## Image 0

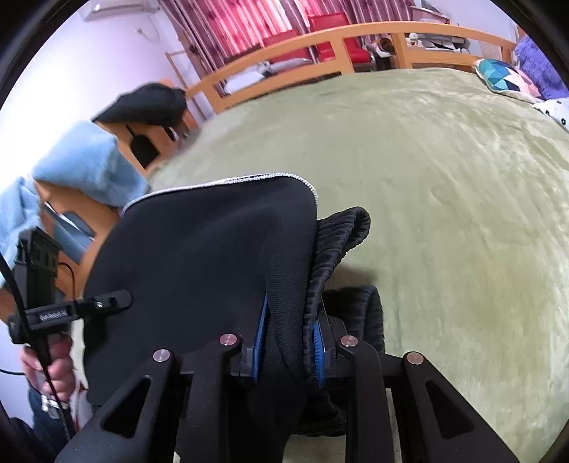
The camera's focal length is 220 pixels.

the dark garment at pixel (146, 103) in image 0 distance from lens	61 centimeters
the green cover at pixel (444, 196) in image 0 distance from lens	24 centimeters
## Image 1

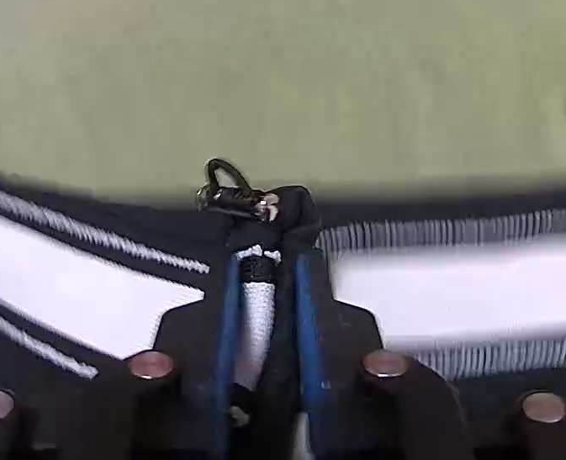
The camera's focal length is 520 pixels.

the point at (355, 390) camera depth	8 centimeters
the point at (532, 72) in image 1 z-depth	21 centimeters
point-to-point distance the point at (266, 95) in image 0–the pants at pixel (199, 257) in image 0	104 centimeters
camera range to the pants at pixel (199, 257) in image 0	16 centimeters
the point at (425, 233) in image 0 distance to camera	22 centimeters
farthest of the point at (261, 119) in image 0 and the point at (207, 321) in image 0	The point at (261, 119) in image 0
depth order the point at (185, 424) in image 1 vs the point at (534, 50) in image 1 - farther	The point at (534, 50) in image 1
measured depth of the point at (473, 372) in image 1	14 centimeters
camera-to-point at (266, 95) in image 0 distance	89 centimeters
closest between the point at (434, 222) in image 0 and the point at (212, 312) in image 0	The point at (212, 312) in image 0
